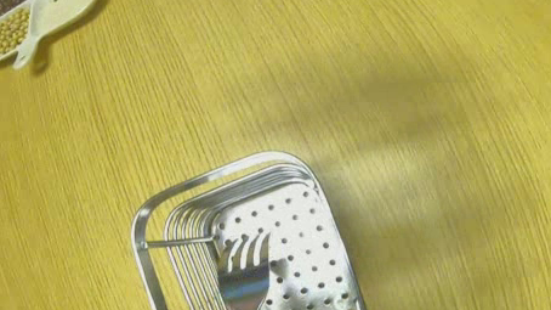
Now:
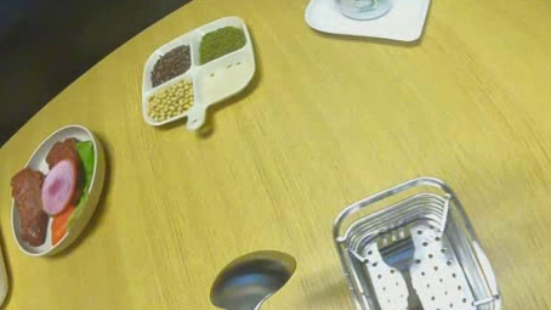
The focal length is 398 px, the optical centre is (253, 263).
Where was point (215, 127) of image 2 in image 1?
[50, 62]
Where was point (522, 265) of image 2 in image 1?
[424, 246]
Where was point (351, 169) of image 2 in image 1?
[204, 109]
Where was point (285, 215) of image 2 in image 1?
[122, 171]
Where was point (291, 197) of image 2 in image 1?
[129, 147]
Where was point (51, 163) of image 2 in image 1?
out of view
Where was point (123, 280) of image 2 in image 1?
out of view
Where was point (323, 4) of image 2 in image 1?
out of view
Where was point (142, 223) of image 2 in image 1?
out of view
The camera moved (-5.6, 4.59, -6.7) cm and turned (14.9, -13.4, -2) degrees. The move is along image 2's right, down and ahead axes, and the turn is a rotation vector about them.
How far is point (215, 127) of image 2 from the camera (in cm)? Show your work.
Same point in image 1: (50, 62)
Lens distortion: too large to triangulate
Depth: about 42.0 cm
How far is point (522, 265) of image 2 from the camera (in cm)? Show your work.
Same point in image 1: (424, 246)
Lens distortion: too large to triangulate
Depth: about 25.7 cm
